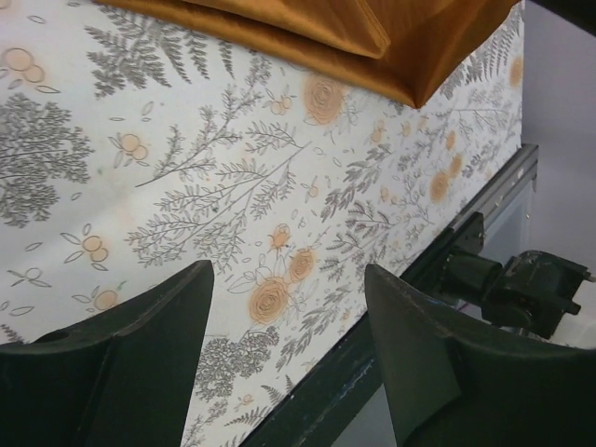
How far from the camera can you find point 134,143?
0.678ft

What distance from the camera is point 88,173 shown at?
19.5cm

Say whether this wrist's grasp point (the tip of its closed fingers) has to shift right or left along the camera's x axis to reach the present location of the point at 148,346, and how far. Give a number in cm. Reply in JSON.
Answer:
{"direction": "left", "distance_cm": 3.3}

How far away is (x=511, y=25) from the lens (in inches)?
17.81

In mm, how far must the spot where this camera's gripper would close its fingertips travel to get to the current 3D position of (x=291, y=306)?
183

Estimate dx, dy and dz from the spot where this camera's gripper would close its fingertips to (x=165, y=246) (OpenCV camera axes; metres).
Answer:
(-0.079, -0.006, 0.085)

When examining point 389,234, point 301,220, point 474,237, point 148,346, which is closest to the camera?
point 148,346

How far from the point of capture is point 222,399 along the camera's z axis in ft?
0.978

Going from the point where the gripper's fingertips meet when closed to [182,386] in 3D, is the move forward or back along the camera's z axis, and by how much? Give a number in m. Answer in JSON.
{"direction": "back", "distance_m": 0.036}

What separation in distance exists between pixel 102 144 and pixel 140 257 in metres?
0.070

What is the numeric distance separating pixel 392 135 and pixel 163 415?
0.322m

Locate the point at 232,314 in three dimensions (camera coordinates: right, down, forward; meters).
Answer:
(-0.045, 0.068, 0.283)

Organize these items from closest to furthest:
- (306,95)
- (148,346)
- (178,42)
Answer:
1. (148,346)
2. (178,42)
3. (306,95)

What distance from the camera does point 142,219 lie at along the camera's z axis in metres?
0.221

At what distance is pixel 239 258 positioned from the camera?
274 millimetres

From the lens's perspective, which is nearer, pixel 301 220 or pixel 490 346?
pixel 490 346

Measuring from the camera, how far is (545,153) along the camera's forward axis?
59.9 centimetres

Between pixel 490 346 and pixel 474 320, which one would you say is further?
pixel 474 320

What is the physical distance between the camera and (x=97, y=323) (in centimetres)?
8.4

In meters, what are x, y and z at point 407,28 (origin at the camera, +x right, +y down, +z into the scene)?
(0.093, -0.158, 0.289)

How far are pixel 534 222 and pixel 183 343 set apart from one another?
2.477 feet

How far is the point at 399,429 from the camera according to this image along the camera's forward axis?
104mm

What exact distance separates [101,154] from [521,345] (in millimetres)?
205

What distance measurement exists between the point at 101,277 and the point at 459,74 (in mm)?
408

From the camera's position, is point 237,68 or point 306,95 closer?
point 237,68

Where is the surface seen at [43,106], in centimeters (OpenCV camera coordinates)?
(-12.0, -5.8, 17.6)

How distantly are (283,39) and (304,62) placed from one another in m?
0.025
